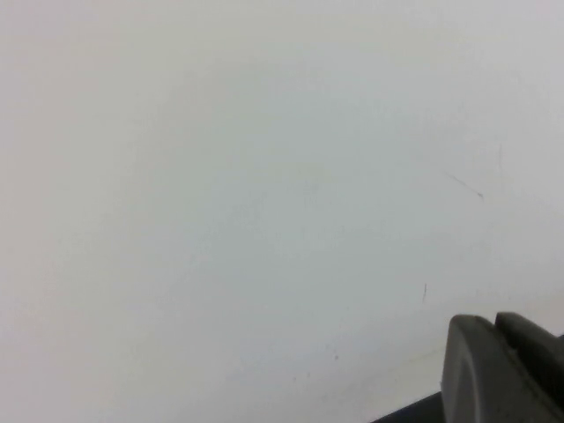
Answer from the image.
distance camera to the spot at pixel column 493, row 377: 87 mm
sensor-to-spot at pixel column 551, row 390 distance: 90 mm
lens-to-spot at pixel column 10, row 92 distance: 415 mm
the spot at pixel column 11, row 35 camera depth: 406 mm
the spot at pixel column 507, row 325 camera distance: 109 mm
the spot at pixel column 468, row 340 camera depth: 102 mm
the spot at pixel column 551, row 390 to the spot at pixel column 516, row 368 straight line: 7 mm
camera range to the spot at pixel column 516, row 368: 90 mm
